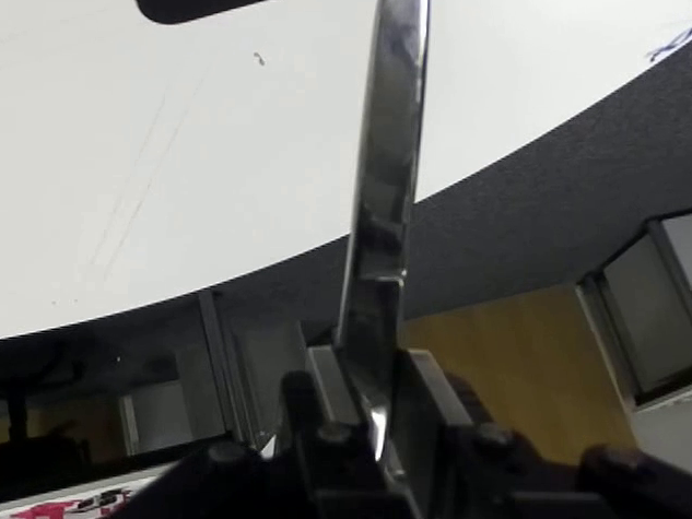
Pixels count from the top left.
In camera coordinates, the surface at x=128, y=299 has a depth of 70.1 centimeters.
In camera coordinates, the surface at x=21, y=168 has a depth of 45.0 centimeters.
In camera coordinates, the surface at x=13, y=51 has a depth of 35.9 centimeters.
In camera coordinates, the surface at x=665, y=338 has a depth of 350.7 centimeters.
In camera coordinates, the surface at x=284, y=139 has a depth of 51.2 centimeters.
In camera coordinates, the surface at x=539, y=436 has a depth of 374.2 centimeters.
